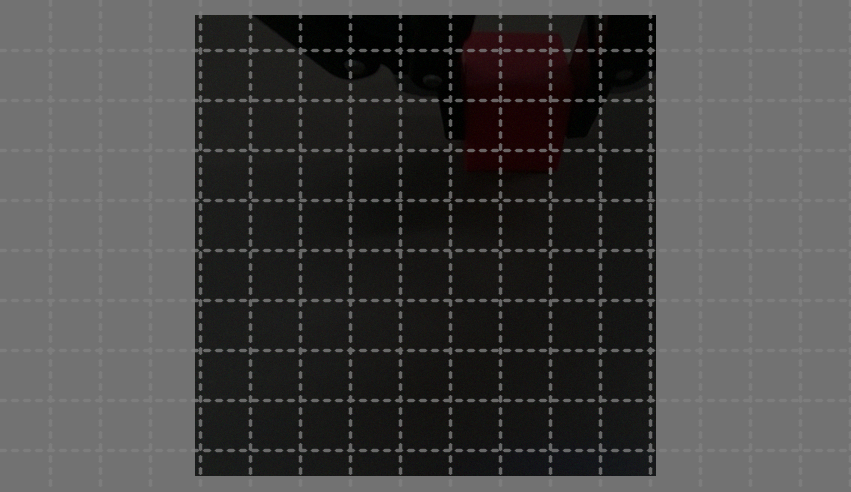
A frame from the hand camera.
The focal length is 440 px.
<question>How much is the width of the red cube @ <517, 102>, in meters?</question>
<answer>about 0.034 m</answer>
